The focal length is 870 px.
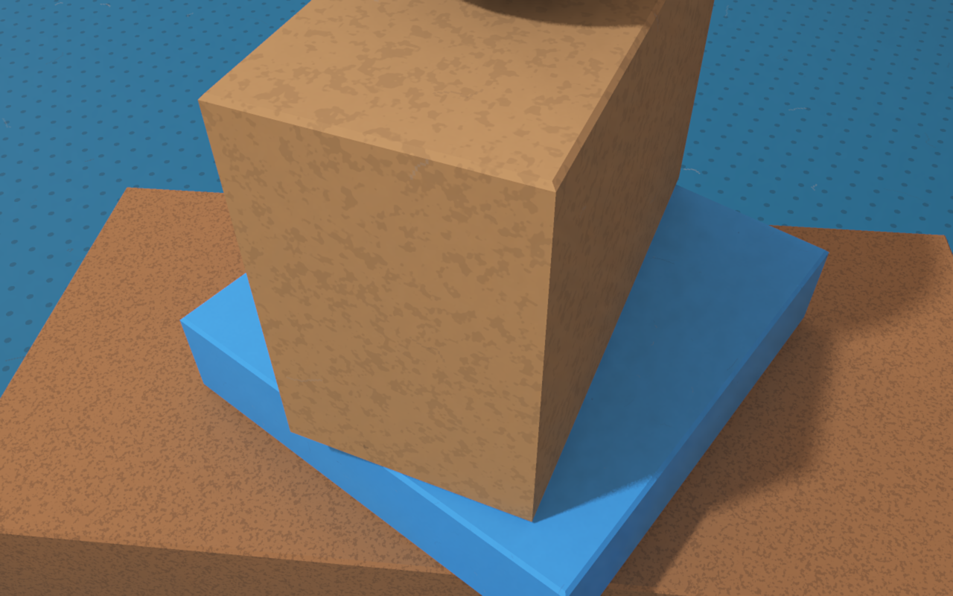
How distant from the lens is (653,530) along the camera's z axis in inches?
7.07

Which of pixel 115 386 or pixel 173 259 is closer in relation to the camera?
pixel 115 386

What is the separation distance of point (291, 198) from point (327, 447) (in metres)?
0.072

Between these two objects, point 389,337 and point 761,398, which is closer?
point 389,337

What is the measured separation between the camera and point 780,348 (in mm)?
211

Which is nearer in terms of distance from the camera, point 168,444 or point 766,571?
point 766,571

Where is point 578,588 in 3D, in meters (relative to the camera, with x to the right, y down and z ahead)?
(0.018, 0.050, 0.149)

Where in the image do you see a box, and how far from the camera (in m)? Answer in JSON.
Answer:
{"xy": [452, 217], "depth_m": 0.110}

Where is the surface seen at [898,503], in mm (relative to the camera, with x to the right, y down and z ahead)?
(89, 43, 183)

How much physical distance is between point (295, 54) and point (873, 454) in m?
0.150

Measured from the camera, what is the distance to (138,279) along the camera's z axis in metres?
0.232

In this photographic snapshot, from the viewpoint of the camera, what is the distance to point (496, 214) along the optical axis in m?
0.106

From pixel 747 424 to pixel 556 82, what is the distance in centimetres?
11.3

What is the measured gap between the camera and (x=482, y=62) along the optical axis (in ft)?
0.388

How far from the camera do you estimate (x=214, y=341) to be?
0.607 ft

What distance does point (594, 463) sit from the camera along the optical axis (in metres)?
0.163

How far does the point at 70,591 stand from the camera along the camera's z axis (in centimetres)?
19.9

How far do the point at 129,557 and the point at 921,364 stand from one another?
0.186 meters
